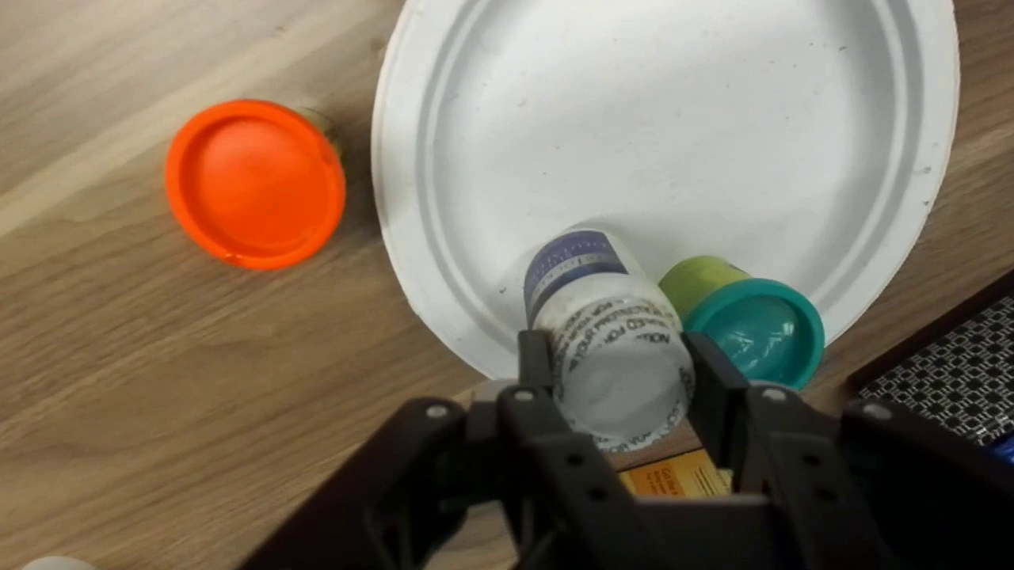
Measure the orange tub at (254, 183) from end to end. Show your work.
Real span ~ 5.2 cm
Opposite edges: (196, 242), (314, 125)
Span in pixels = sqrt((314 - 196)**2 + (242 - 125)**2) = 166 px
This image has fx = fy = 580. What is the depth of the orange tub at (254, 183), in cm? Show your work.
Distance from the camera = focal length * real span / span in pixels = 580 * 5.2 / 166 = 18.2 cm
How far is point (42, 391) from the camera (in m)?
0.254
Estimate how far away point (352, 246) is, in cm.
23.9
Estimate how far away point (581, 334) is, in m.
0.154
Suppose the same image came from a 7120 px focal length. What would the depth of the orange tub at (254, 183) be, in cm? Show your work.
Distance from the camera = focal length * real span / span in pixels = 7120 * 5.2 / 166 = 223.0 cm
